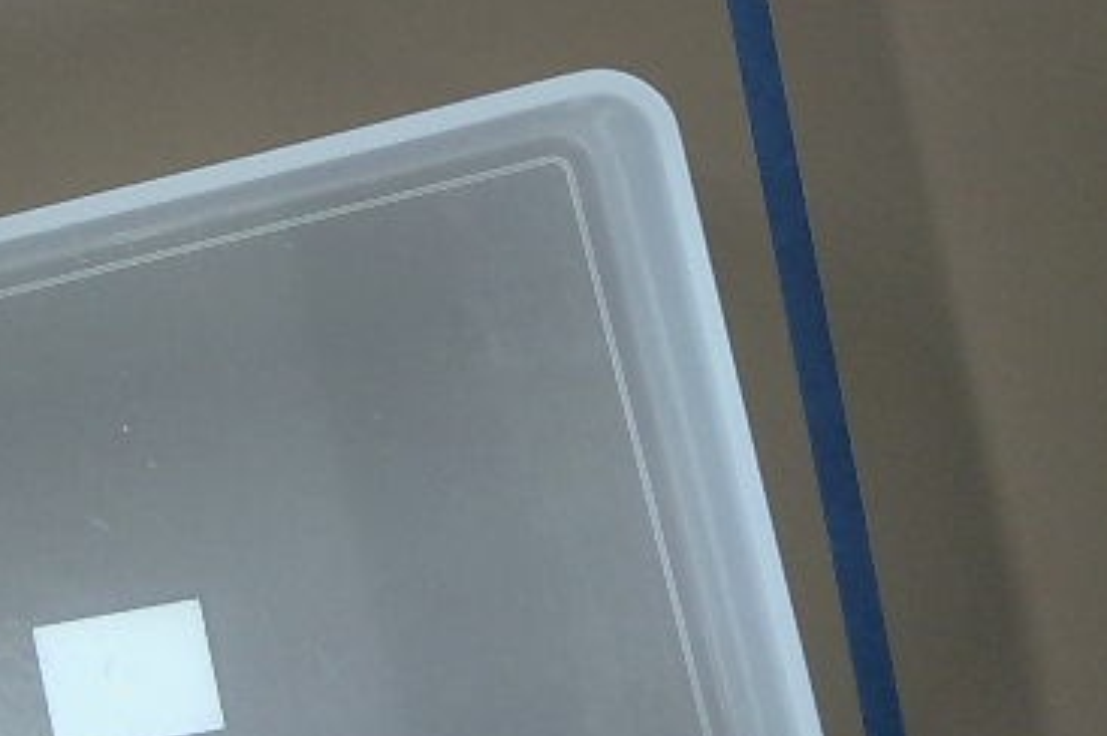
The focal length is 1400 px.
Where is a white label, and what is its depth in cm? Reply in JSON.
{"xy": [131, 674], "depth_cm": 37.2}
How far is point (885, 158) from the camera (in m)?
0.351
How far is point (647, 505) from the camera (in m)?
0.360
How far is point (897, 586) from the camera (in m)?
0.357
